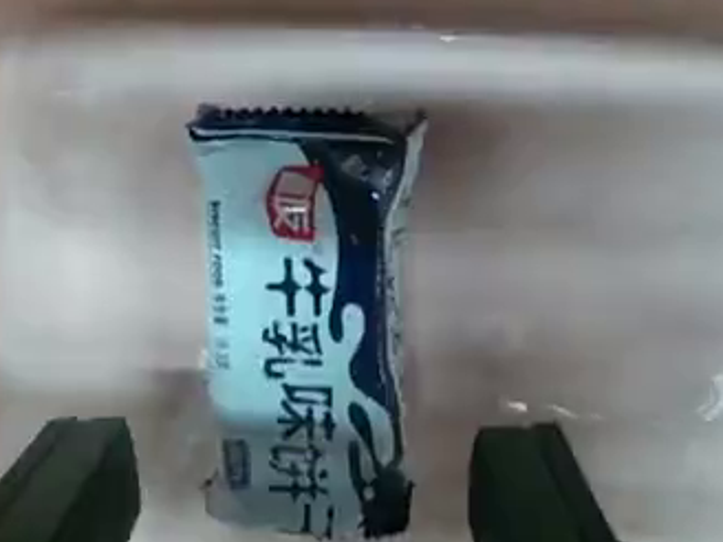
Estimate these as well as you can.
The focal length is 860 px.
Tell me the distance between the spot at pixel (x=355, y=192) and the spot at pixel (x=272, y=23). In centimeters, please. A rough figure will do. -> 4 centimeters
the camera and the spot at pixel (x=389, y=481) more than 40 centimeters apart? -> No
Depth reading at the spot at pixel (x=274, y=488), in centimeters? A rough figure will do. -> 19 centimeters
